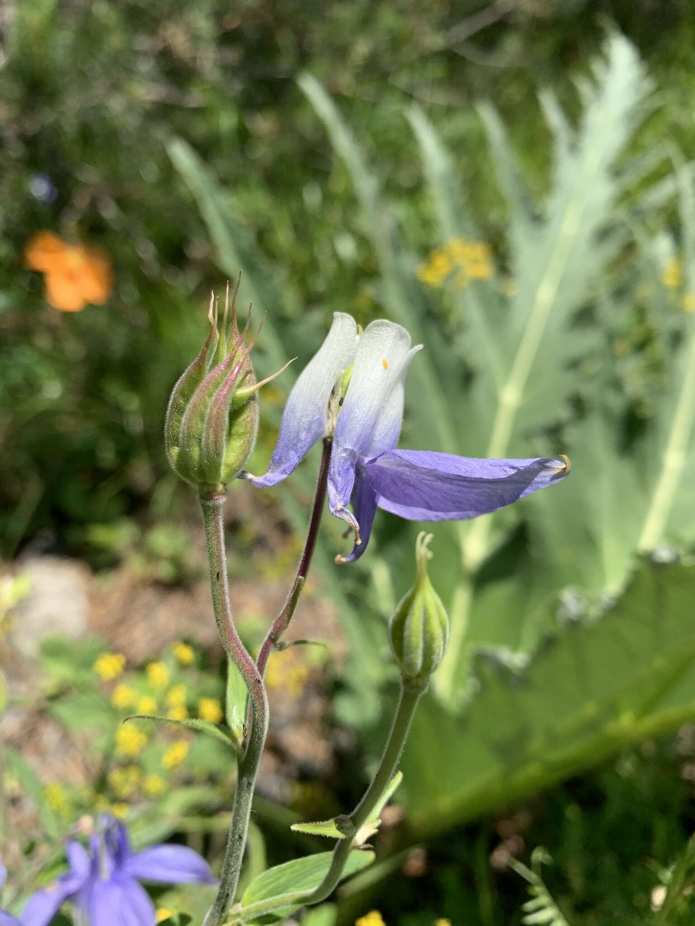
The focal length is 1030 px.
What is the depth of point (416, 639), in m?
0.128
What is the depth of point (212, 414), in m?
0.124
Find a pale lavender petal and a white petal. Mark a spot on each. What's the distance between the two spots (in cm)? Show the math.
Pale lavender petal: pixel (454, 484), depth ~ 13.1 cm
White petal: pixel (311, 401), depth ~ 13.5 cm
Difference in the image plane ~ 2.1 cm
Depth difference = 13.5 - 13.1 = 0.4 cm
Distance = sqrt(difference in the image plane**2 + depth difference**2) = sqrt(2.1**2 + 0.4**2) = 2.1 cm
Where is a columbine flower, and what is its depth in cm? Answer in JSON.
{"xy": [380, 434], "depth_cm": 13.6}
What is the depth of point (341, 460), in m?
0.133
